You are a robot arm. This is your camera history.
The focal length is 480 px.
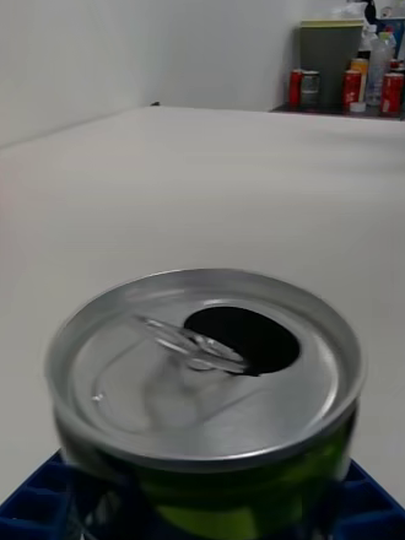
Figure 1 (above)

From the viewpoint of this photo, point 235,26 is 119.4 cm away.
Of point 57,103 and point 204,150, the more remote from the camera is point 57,103.
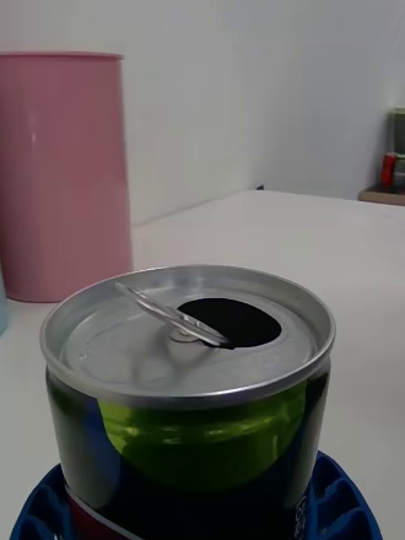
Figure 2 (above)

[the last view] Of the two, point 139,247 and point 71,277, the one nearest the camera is point 71,277.
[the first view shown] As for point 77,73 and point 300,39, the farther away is point 300,39.
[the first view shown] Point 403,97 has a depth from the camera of 151.9 cm.
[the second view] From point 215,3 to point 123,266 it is 49.9 cm.
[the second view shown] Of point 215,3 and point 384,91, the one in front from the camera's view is point 215,3.
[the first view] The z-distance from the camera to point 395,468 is 18.0 cm.
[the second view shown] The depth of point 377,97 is 143.8 cm.
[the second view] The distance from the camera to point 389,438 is 27.8 cm.
